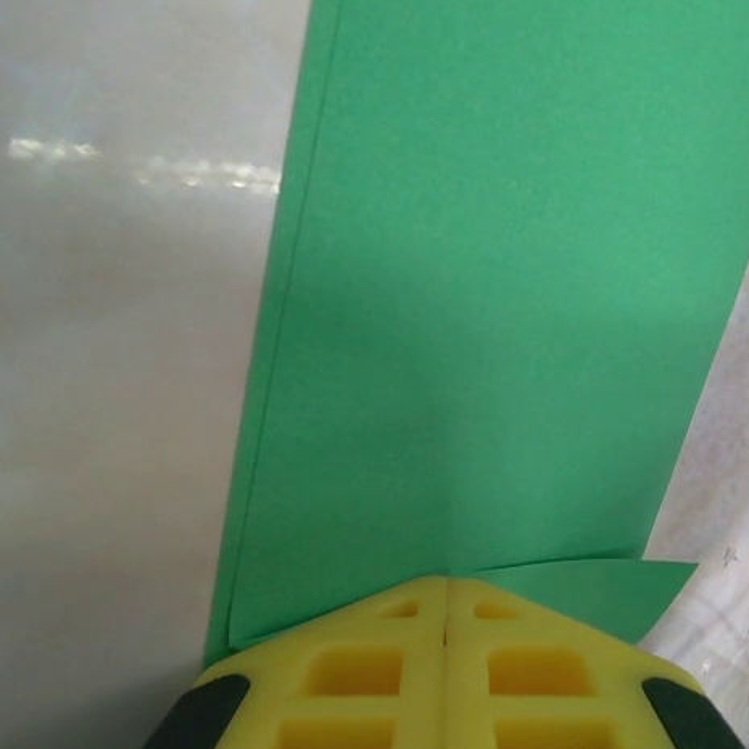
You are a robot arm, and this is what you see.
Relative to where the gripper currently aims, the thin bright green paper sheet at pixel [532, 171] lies 1.0 cm to the right and 6.1 cm up.
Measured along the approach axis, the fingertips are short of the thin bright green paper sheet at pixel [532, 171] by 1.1 cm.
